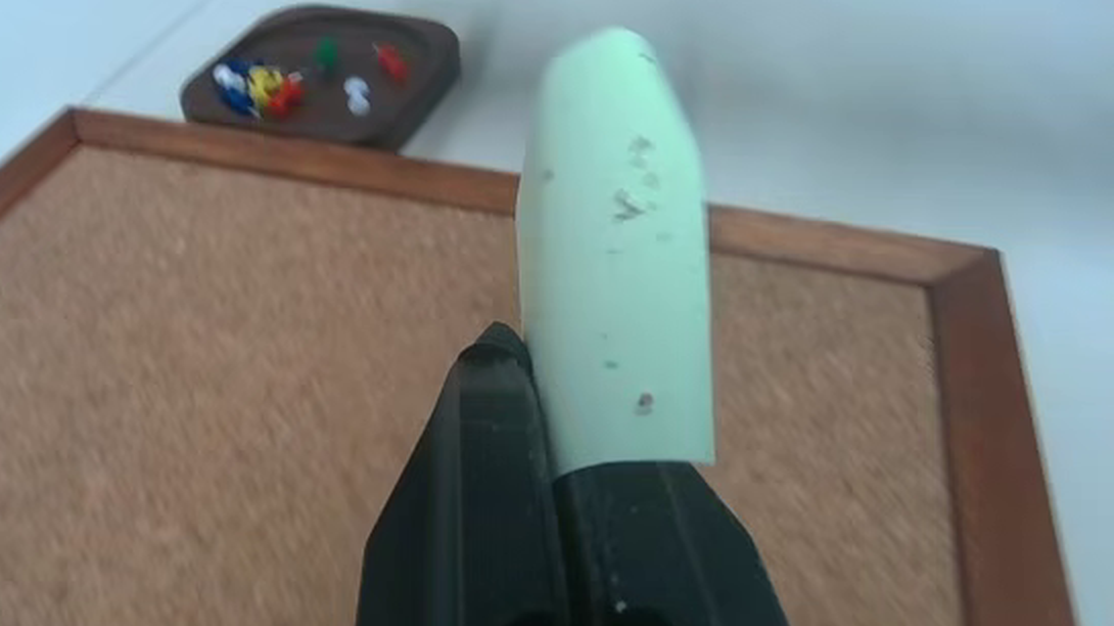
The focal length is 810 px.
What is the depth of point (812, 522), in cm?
15.8
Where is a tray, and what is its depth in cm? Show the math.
Pixel: (420, 54)
Endpoints: (219, 57), (447, 91)
Span in pixels = √((447 − 219)² + (91 − 57)²) = 231 px
Actual span ≈ 9.0 cm
Depth = focal length × actual span ÷ span in pixels = 810 × 9.0 ÷ 231 = 31.6 cm
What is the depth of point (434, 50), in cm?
30.9
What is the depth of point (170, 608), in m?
0.15
